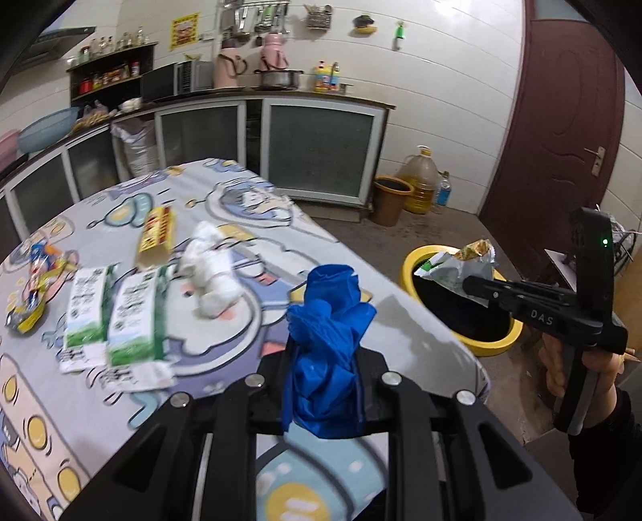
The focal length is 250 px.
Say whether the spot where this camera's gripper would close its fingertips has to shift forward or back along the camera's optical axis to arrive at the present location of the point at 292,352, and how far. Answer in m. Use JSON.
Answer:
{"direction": "back", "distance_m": 0.035}

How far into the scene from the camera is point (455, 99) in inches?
51.12

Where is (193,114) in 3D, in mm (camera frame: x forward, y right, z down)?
(1052, -728, -901)

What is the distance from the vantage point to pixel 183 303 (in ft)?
0.841

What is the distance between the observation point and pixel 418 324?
273mm

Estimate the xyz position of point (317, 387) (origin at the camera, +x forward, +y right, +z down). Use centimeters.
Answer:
(8.4, -0.1, 4.2)

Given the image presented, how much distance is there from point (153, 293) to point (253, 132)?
1.231m

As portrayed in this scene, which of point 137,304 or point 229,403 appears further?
point 137,304

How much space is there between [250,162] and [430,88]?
1.387 m

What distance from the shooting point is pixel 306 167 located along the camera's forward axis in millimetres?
1264

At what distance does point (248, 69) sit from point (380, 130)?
1020 millimetres

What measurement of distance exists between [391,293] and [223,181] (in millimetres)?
450

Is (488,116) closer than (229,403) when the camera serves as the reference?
No

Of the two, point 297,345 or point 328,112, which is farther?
point 328,112

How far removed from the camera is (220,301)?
24.0 centimetres

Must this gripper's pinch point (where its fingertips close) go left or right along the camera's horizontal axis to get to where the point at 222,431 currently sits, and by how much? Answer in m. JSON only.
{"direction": "left", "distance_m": 0.025}

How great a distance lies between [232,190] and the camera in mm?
473

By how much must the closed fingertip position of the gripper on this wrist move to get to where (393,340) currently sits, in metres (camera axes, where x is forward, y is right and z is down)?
(0.117, 0.077, 0.038)

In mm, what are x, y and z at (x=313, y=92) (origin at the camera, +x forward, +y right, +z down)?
(972, -34, -881)

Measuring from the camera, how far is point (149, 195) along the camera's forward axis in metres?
0.442

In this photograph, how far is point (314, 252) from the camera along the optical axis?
351 millimetres

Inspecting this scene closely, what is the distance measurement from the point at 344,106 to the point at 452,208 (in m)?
1.396

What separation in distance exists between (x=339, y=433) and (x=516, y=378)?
1.163 meters

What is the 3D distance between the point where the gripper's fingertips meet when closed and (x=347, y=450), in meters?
0.112

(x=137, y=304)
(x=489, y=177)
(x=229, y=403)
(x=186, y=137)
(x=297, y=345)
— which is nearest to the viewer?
(x=229, y=403)

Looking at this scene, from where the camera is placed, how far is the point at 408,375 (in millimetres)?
217

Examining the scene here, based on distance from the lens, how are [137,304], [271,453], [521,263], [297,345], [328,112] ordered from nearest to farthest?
[297,345] < [271,453] < [137,304] < [328,112] < [521,263]
